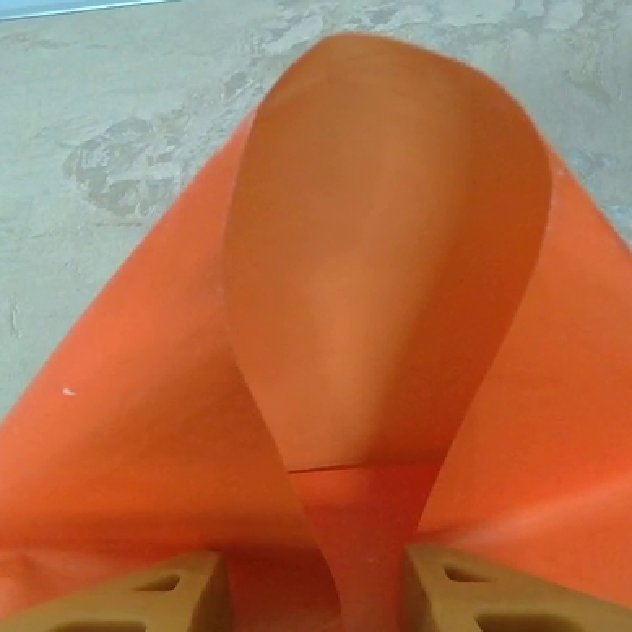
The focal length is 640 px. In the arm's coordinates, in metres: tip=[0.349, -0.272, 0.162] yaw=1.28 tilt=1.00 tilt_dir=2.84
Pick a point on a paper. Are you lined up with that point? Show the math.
Paper: pixel (116, 429)
Spot straight below the gripper: (309, 574)
Gap right in the image ≈ -0.026 m
Gap up in the image ≈ 0.013 m
Image right, in the arm's axes = (cos(yaw), sin(yaw)) = (cos(1.28), sin(1.28)) = (0.287, 0.958)
Image up, in the arm's axes = (-sin(yaw), cos(yaw)) = (-0.958, 0.287)
Move = gap right · image right + gap up · image up = -0.026 · (0.287, 0.958) + 0.013 · (-0.958, 0.287) = (-0.020, -0.021) m
Goal = tip + move = (0.349, -0.272) + (-0.020, -0.021) = (0.329, -0.293) m
Length of the move = √((-0.020)² + (-0.021)²) = 0.029 m
Lined up (within 0.02 m)? 0.029 ≥ 0.02, so no
